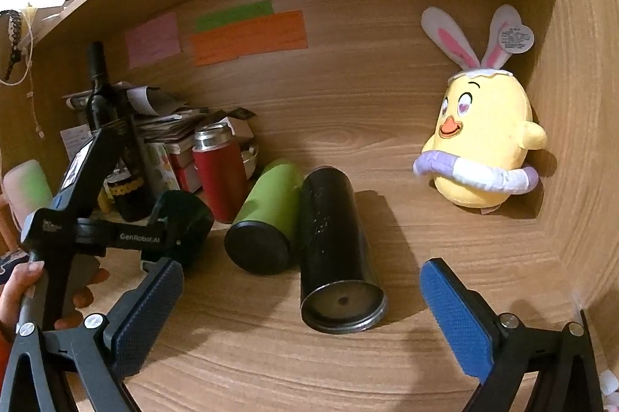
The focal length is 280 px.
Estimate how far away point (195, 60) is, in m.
0.459
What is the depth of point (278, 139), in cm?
49.2
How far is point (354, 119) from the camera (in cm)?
44.2
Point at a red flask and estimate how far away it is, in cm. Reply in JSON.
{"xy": [216, 153], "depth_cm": 32.9}
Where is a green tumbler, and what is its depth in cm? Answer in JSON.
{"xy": [259, 241], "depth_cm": 25.4}
